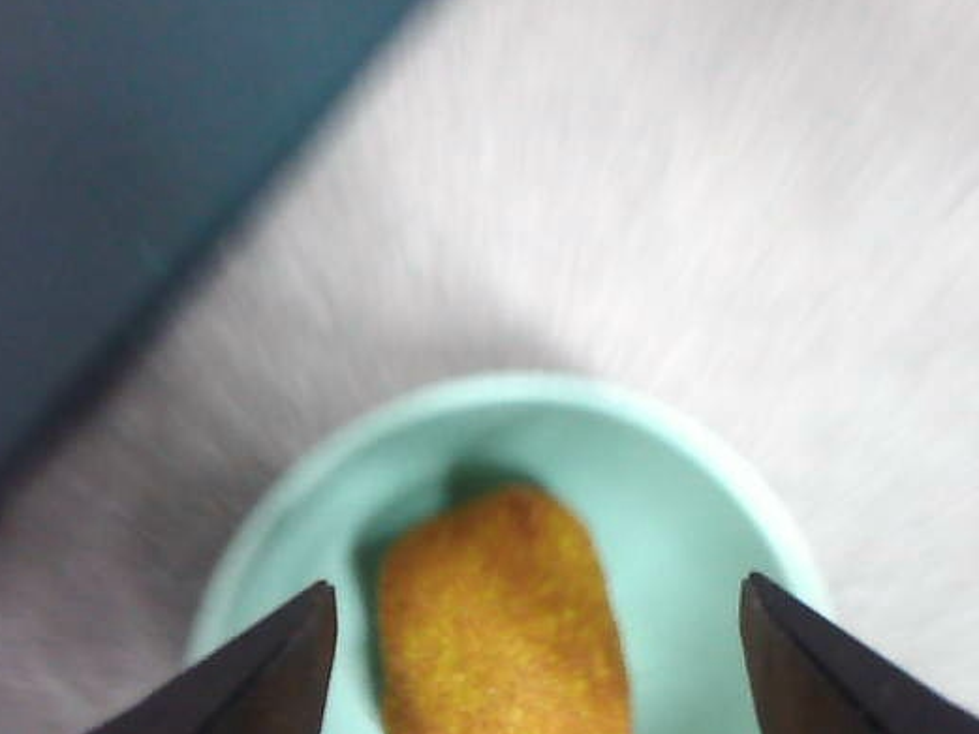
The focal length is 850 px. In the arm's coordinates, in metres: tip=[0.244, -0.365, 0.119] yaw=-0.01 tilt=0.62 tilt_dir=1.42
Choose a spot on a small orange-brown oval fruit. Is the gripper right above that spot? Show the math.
Small orange-brown oval fruit: pixel (504, 659)
Going straight down, the gripper lands at: (525, 606)
Offset right in the picture ≈ -0.004 m
Offset up in the picture ≈ -0.010 m
Picture right, in the arm's axes = (cos(yaw), sin(yaw)) = (cos(-0.01), sin(-0.01)) = (1.000, -0.010)
Picture up, in the arm's axes = (-sin(yaw), cos(yaw)) = (0.010, 1.000)
Move = offset right × picture right + offset up × picture up = -0.004 × (1.000, -0.010) + (-0.010) × (0.010, 1.000) = (-0.004, -0.010) m
New position = tip + move = (0.244, -0.365) + (-0.004, -0.010) = (0.240, -0.375) m
Length of the move = √((-0.004)² + (-0.010)²) = 0.011 m
Lined up (within 0.02 m)? 0.011 < 0.02, so yes
